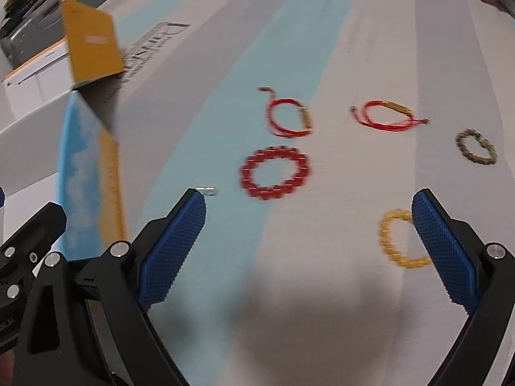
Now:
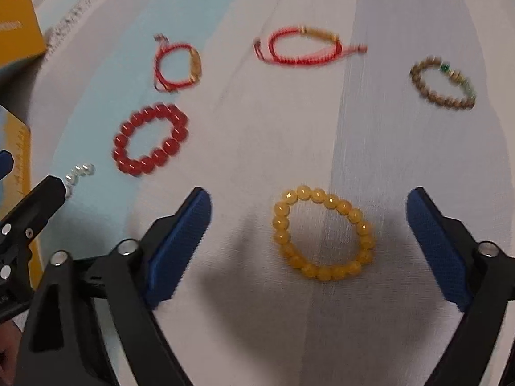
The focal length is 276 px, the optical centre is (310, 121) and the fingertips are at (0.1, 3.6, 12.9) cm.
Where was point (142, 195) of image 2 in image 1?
[273, 215]
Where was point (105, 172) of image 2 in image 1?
[232, 194]
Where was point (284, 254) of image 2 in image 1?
[386, 252]
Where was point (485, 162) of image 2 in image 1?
[502, 200]
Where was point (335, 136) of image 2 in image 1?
[414, 179]
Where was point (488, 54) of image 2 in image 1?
[505, 125]
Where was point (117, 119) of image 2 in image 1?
[240, 153]
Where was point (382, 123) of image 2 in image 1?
[441, 172]
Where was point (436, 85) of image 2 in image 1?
[472, 148]
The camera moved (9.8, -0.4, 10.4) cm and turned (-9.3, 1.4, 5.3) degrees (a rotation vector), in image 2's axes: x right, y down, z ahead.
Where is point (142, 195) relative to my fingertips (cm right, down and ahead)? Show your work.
Match in image 1: (273, 215)
Lens distortion: too large to triangulate
Estimated depth ~ 18.9 cm
Right of the camera ~ -13.8 cm
Down from the camera ~ 6.1 cm
From the fingertips = (right, down, depth) - fingertips = (-13.8, 6.1, 18.9) - (0.1, 3.6, 12.9) = (-13.9, 2.5, 6.0) cm
Between the fingers? no
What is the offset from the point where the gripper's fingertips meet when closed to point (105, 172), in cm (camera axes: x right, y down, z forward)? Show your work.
Match in image 1: (232, 194)
Lens distortion: too large to triangulate
Estimated depth ~ 20.0 cm
Right of the camera ~ -19.0 cm
Down from the camera ~ 4.7 cm
From the fingertips = (right, down, depth) - fingertips = (-19.0, 4.7, 20.0) - (0.1, 3.6, 12.9) = (-19.1, 1.1, 7.1) cm
Between the fingers? no
